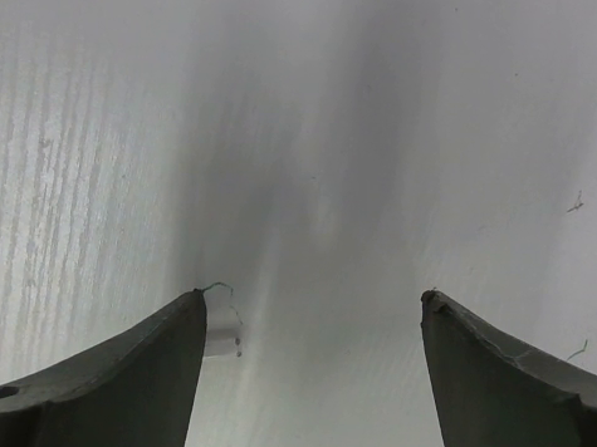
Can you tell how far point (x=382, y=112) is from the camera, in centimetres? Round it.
about 15 centimetres
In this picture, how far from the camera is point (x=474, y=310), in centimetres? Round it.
about 17 centimetres
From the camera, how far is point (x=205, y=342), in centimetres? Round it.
about 15 centimetres
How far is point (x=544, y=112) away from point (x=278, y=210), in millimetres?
about 90 millimetres
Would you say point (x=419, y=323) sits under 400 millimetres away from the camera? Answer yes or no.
yes
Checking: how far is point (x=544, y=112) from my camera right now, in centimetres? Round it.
about 15 centimetres
